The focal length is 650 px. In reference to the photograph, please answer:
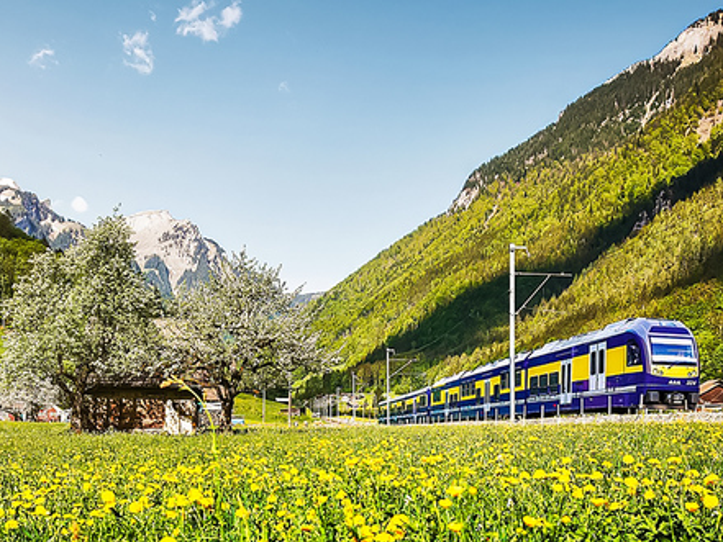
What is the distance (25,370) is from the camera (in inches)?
1209

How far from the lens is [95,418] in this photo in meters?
27.6

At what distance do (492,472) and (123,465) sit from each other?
13.6ft

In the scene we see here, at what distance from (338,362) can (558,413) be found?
1151 centimetres

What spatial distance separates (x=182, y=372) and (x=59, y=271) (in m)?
10.1

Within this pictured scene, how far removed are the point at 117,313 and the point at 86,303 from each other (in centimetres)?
143

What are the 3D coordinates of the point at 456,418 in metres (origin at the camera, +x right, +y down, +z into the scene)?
(7.24, 11.37, 51.17)

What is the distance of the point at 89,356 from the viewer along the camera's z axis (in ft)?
93.0

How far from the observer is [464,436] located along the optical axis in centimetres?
1228

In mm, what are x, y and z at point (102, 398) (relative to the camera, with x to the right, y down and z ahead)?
(-11239, 5515, 27711)

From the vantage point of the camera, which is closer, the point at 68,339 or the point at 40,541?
the point at 40,541

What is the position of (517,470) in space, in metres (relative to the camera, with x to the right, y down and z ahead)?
(1.29, 1.67, 5.58)

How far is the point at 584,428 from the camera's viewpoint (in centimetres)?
1402

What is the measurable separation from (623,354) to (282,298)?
15009 mm

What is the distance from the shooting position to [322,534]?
3.26m

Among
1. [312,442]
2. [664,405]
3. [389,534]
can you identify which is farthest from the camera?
[664,405]

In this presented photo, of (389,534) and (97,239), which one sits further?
(97,239)

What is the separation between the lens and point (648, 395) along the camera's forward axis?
27020mm

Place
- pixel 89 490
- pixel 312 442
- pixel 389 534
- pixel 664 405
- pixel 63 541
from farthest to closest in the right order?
pixel 664 405 → pixel 312 442 → pixel 89 490 → pixel 63 541 → pixel 389 534

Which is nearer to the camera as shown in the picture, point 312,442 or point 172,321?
point 312,442

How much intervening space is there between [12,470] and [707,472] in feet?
21.8

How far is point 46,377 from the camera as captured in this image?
31637 millimetres

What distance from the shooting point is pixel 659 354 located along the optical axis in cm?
2705
